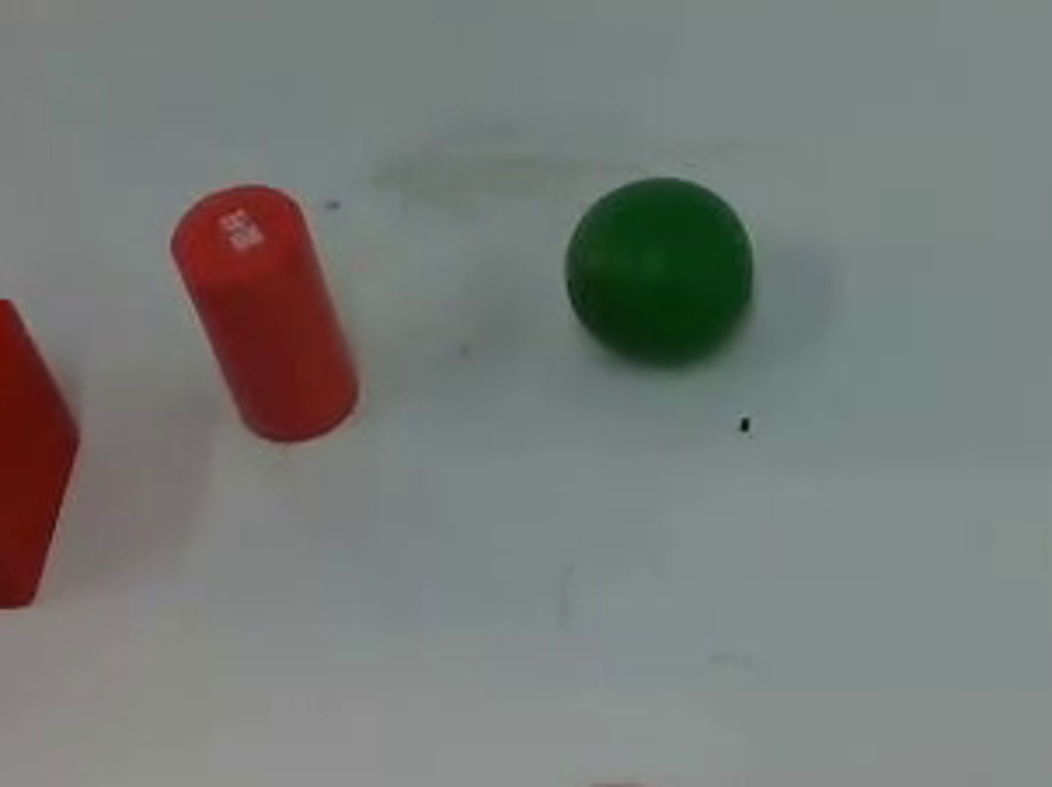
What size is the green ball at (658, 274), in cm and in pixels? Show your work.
True span ≈ 4.4 cm
Endpoints: (658, 179), (658, 363)
Span in the image = 363 - 179 = 184 px
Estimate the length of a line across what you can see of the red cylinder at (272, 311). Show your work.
True span ≈ 2.7 cm
Endpoints: (210, 333), (329, 293)
Span in the image = √((329 - 210)² + (333 - 293)²) = 126 px
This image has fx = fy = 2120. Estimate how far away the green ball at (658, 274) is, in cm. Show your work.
Depth = focal length · true span / span in the image = 2120 · 4.4 / 184 = 50.7 cm
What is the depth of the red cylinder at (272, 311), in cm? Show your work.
Depth = focal length · true span / span in the image = 2120 · 2.7 / 126 = 45.4 cm
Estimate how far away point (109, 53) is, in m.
0.60
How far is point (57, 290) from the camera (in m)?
0.54
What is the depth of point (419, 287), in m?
0.53
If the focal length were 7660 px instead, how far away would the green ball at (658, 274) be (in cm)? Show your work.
Depth = focal length · true span / span in the image = 7660 · 4.4 / 184 = 183.2 cm
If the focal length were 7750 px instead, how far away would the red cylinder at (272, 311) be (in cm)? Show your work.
Depth = focal length · true span / span in the image = 7750 · 2.7 / 126 = 166.1 cm
